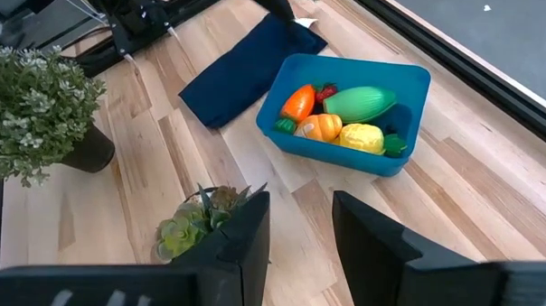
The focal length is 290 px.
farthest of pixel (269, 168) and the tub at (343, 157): Pixel (269, 168).
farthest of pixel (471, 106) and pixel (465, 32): Pixel (465, 32).
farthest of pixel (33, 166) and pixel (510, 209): Pixel (33, 166).
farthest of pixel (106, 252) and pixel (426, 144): Pixel (106, 252).
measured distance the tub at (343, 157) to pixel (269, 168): 11 cm.
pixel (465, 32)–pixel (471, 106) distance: 144 cm.
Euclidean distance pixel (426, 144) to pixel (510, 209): 11 cm.
